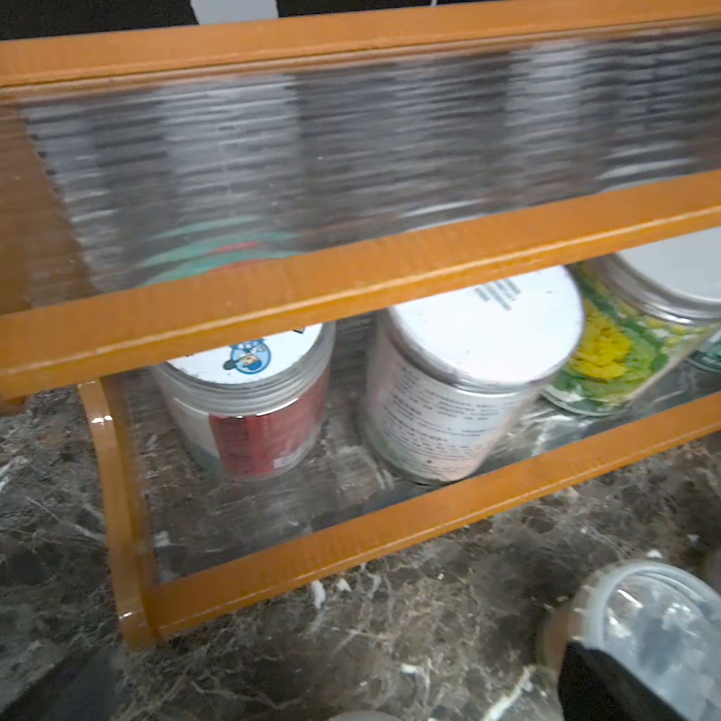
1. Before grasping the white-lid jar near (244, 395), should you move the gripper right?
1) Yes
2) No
2)
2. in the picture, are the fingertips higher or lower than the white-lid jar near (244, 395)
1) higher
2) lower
2)
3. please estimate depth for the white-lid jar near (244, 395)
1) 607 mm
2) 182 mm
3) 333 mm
2)
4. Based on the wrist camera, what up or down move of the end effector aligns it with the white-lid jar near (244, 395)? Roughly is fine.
up: 9 mm
